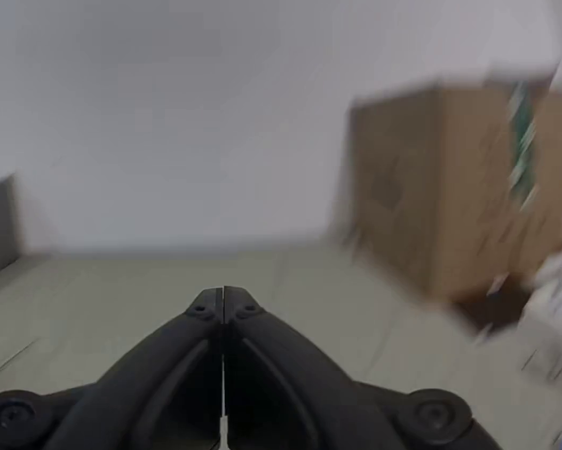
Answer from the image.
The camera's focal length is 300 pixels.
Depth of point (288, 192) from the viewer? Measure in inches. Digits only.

46.4

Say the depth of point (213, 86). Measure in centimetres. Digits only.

102.4

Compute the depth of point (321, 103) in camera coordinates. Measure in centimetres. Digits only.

109.5

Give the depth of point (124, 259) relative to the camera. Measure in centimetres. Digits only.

109.8

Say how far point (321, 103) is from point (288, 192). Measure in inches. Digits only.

14.4

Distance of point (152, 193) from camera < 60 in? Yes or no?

yes

